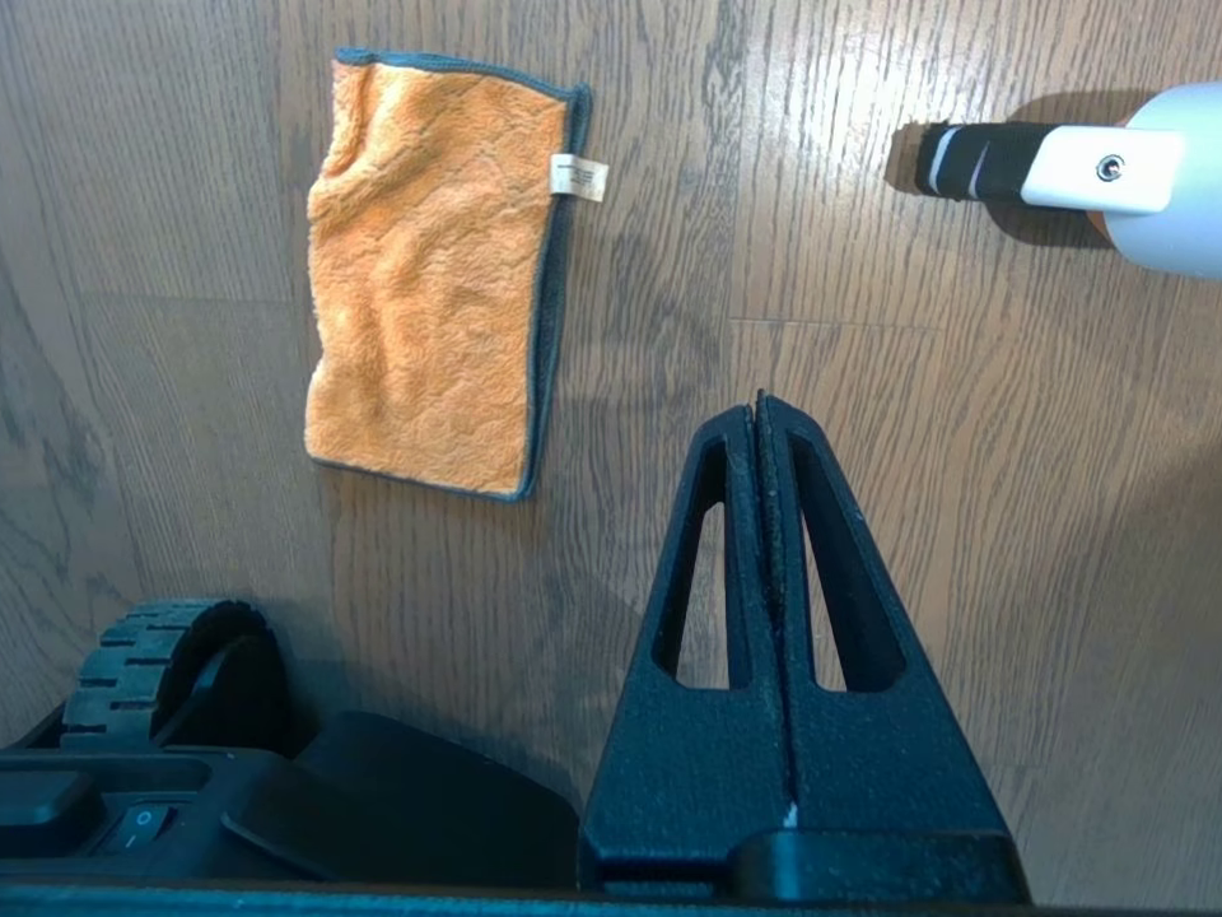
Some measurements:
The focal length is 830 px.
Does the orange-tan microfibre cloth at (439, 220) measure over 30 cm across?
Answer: no
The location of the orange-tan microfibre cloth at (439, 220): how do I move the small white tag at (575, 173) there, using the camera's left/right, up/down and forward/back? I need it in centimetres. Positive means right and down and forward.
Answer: [-7.5, 2.2, 1.0]
